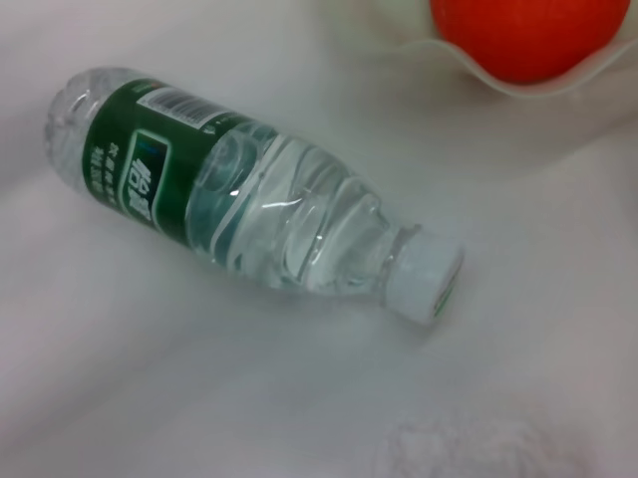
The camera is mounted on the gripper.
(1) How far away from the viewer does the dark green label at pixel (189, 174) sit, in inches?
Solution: Around 8.8in
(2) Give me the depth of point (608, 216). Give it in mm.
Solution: Around 248mm
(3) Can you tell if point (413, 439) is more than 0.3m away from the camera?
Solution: No
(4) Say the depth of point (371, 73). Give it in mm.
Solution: Around 300mm
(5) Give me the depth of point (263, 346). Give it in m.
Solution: Around 0.250m
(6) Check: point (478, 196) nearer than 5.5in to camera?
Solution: No
